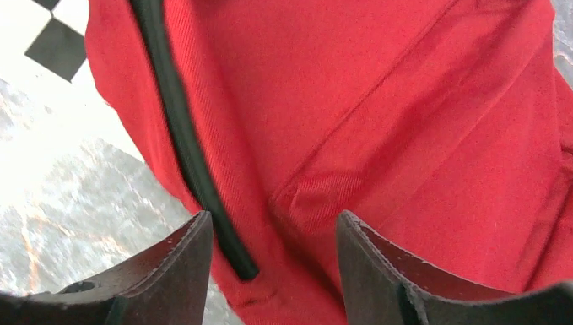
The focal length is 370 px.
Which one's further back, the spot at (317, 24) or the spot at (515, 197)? spot at (515, 197)
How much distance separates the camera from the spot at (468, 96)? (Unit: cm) 26.2
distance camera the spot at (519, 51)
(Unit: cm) 27.0
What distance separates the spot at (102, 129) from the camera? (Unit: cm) 27.0
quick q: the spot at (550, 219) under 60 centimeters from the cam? yep
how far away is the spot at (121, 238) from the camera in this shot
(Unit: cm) 26.9
